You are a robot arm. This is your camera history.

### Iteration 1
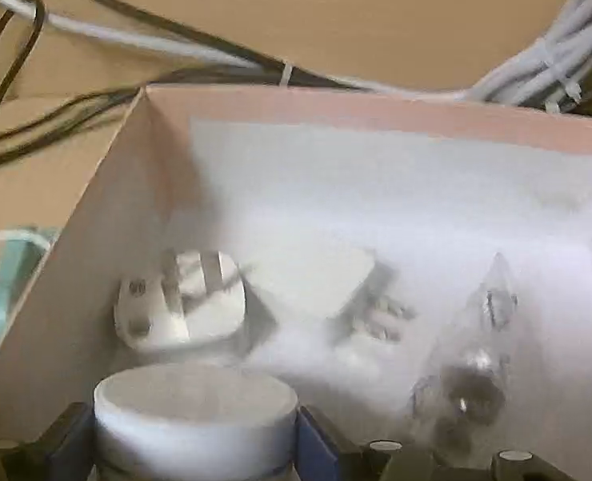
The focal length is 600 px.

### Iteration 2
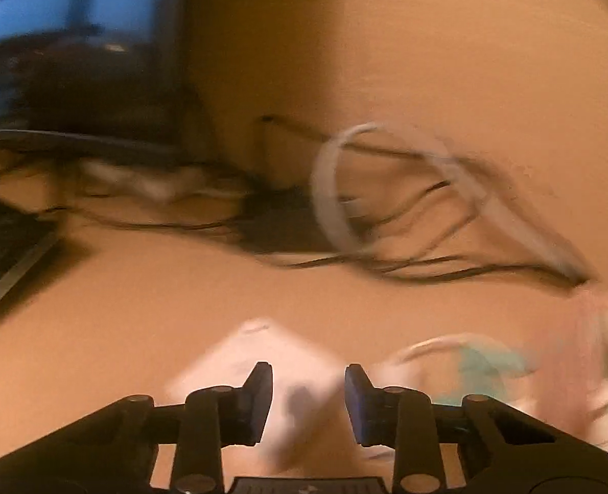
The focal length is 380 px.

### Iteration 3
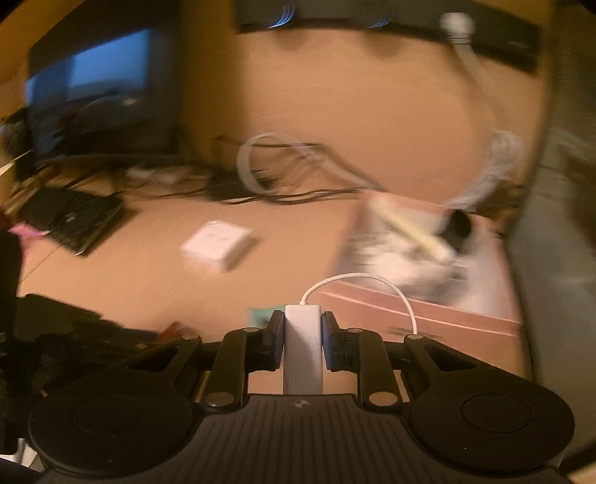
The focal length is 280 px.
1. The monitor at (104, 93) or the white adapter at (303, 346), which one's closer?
The white adapter.
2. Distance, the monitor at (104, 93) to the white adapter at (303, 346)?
~57.7cm.
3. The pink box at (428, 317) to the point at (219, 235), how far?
~28.0cm.
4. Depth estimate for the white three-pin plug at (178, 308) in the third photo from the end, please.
~20.7cm.
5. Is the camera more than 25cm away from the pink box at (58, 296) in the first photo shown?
Nope.
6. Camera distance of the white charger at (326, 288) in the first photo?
~21.3cm.
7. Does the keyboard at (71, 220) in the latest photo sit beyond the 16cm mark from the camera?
Yep.
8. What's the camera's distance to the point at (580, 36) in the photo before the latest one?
~20.6cm.
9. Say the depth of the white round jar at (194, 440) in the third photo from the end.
~10.3cm.
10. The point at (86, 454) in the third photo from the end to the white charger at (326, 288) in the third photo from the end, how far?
~12.2cm.
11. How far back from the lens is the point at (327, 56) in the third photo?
~37.0cm.
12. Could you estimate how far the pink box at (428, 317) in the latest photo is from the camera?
~22.8cm.
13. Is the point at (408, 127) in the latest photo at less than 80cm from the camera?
Yep.
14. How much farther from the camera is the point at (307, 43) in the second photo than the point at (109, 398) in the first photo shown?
21.1cm.
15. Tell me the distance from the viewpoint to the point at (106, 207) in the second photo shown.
~39.3cm.
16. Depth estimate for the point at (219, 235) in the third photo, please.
~36.9cm.
